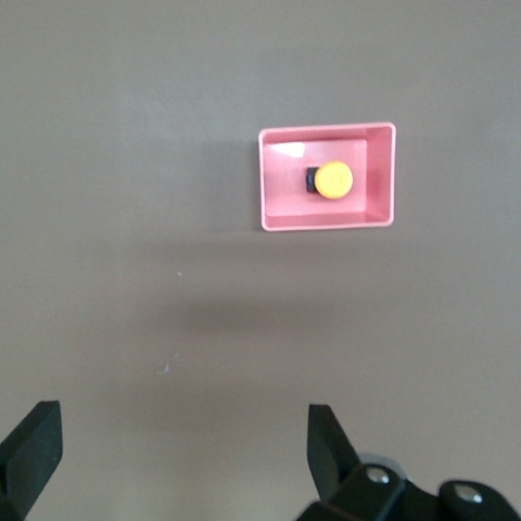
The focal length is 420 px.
The separation between the fingertips and the yellow button @ column 333, row 176 measures 0.347 meters.
